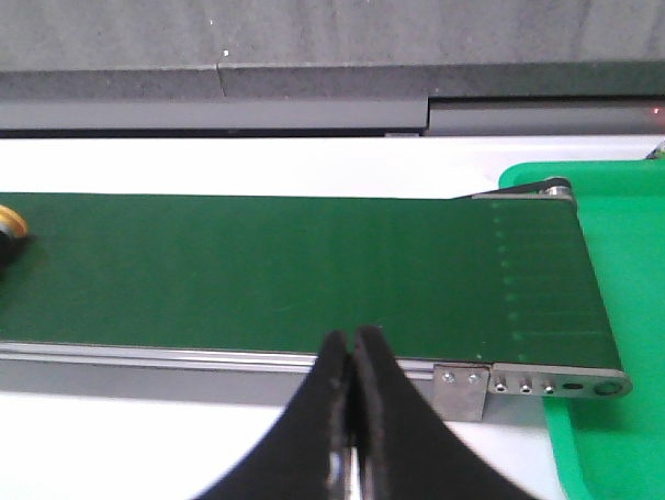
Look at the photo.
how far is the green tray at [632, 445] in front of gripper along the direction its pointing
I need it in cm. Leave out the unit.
18.4
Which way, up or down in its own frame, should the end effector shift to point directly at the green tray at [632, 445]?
down
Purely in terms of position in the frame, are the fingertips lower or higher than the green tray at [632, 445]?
higher
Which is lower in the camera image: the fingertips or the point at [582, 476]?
the point at [582, 476]
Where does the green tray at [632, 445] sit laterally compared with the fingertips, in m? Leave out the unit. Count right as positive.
0.180
